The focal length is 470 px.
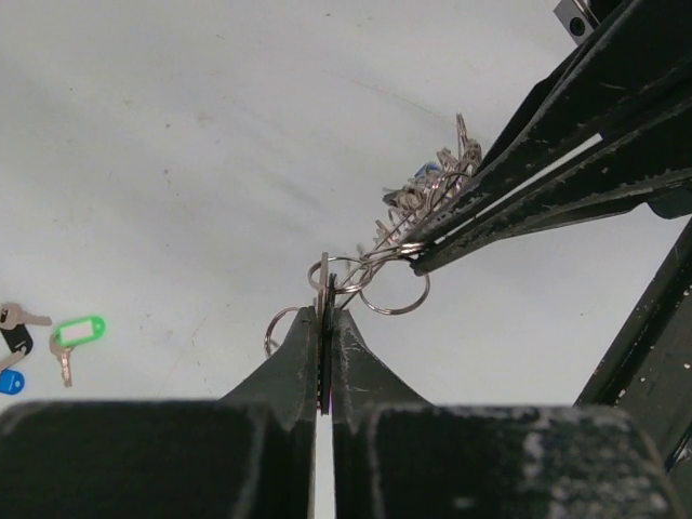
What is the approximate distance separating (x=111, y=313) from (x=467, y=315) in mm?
330

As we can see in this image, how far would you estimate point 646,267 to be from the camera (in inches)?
16.28

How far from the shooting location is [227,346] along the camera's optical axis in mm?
423

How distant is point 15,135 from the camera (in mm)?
461

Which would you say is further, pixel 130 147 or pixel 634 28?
pixel 130 147

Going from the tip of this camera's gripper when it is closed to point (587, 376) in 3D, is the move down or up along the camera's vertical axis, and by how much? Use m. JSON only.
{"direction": "down", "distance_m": 0.082}

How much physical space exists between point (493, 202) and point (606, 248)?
1.158 feet

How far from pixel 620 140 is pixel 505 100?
0.368m

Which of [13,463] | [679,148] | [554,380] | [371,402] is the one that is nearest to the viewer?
[13,463]

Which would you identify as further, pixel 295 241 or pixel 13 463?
pixel 295 241

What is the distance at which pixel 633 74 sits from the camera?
0.098 m

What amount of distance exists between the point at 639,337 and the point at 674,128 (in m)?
0.372

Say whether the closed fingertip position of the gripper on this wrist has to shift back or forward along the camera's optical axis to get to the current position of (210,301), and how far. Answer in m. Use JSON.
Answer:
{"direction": "forward", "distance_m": 0.280}

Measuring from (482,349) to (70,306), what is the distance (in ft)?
1.265

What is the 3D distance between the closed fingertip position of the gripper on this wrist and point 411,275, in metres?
0.282

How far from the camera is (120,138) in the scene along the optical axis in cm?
45.4

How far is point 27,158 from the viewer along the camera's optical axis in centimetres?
45.7

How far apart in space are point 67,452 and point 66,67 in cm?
55.4

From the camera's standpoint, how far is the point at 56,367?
42.8 cm

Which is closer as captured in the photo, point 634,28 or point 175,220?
point 634,28

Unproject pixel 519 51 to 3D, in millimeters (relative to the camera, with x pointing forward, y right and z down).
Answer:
(445, 165, -198)

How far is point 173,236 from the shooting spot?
1.439ft

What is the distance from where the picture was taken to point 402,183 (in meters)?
0.434

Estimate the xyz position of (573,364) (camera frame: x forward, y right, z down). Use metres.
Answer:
(0.406, 0.196, 0.091)

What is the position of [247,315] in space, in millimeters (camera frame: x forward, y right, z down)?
(425, -91, 51)

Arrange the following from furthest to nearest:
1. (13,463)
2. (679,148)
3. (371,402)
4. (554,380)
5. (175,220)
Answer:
(175,220), (554,380), (679,148), (371,402), (13,463)

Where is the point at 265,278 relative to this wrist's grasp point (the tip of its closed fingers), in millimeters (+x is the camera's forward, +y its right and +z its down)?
(280, -69, -2)
